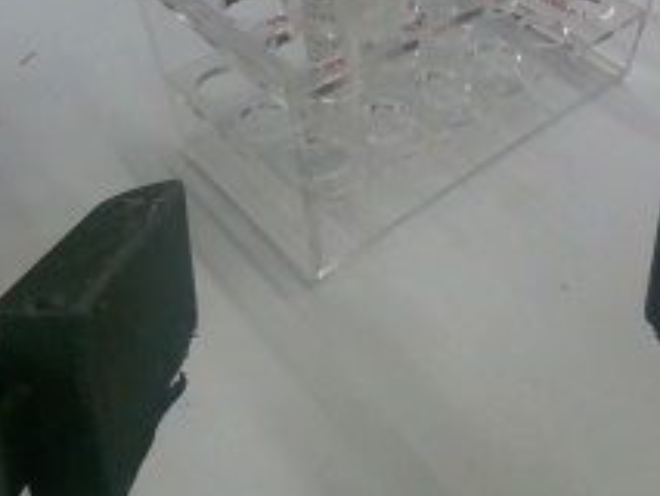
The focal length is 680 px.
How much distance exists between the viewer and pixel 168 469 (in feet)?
0.567

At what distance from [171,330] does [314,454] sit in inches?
3.54

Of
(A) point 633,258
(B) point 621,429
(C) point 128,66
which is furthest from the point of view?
(C) point 128,66

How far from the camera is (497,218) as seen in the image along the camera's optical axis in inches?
8.50

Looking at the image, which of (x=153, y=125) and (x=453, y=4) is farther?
(x=153, y=125)

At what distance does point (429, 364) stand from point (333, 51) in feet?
0.286

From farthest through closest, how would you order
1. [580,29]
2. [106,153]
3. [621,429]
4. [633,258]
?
[106,153] > [580,29] > [633,258] > [621,429]

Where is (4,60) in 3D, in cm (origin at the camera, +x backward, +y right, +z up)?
(-28.7, -13.5, 7.8)

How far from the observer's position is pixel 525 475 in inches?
6.48

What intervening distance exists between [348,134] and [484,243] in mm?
60

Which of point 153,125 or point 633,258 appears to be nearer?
point 633,258

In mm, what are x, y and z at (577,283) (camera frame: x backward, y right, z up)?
(-198, 75, -11)

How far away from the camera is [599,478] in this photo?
162 mm

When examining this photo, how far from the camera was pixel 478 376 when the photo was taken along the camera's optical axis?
18.2 cm

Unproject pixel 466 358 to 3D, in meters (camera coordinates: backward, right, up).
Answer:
(-0.186, 0.038, -0.030)

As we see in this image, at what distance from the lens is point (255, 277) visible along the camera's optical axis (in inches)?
8.19

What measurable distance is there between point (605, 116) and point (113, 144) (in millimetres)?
182

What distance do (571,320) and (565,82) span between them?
109 millimetres

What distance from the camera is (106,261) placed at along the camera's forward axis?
0.080 meters

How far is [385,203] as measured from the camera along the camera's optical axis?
221 millimetres

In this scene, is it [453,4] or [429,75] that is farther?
[429,75]

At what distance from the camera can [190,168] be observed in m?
0.240

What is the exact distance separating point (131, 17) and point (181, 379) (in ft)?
0.615
